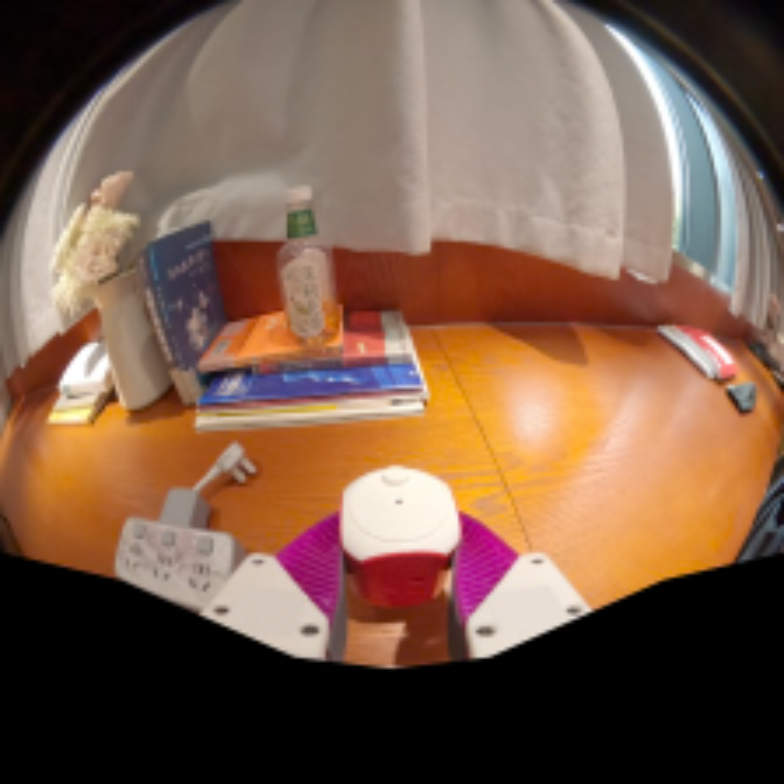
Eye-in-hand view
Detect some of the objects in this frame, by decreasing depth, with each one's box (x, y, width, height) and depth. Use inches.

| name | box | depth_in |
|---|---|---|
| orange book | [200, 312, 143, 62] | 15.8 |
| blue book | [196, 364, 228, 42] | 14.4 |
| clear glass bottle | [276, 186, 64, 160] | 12.5 |
| dark blue book | [140, 224, 88, 178] | 12.1 |

